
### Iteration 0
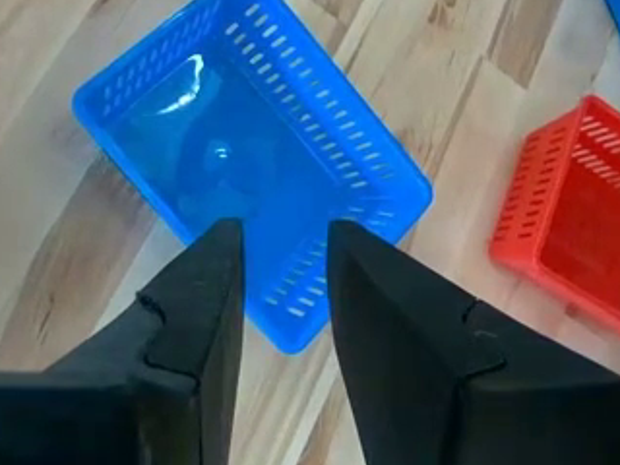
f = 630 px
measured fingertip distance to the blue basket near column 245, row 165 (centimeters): 24.2

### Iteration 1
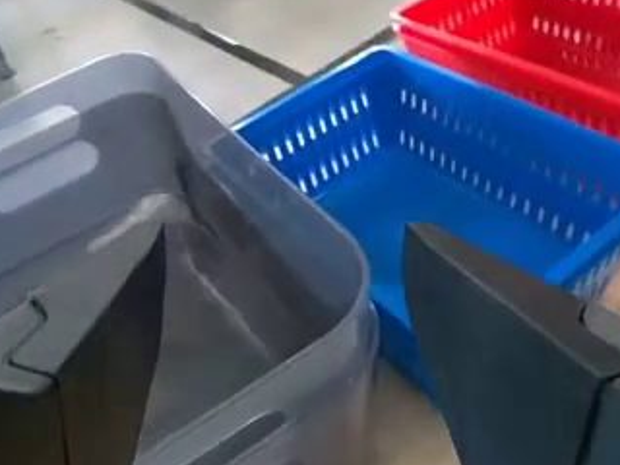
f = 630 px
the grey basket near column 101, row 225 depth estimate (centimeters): 32.7
